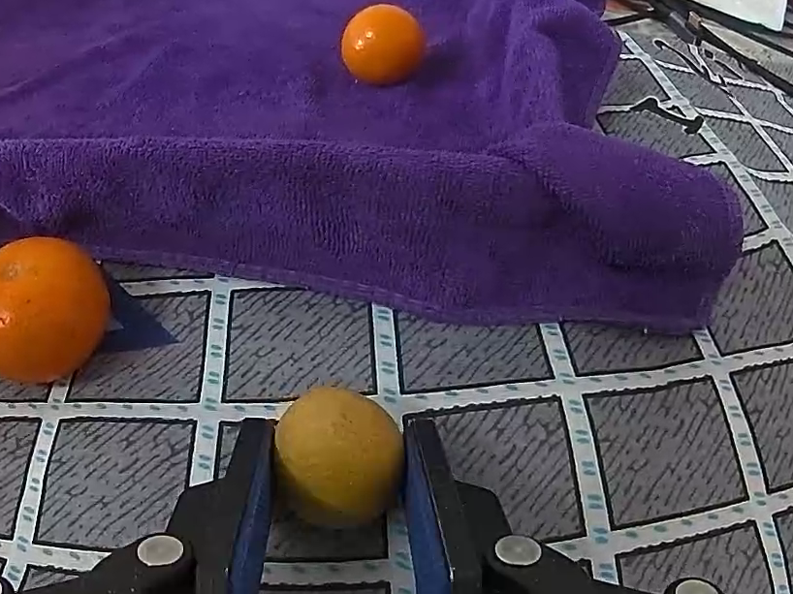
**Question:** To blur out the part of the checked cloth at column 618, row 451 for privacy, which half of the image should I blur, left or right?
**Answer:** right

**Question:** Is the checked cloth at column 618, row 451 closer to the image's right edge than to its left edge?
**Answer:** yes

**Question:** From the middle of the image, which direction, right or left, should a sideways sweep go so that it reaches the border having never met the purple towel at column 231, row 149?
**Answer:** right

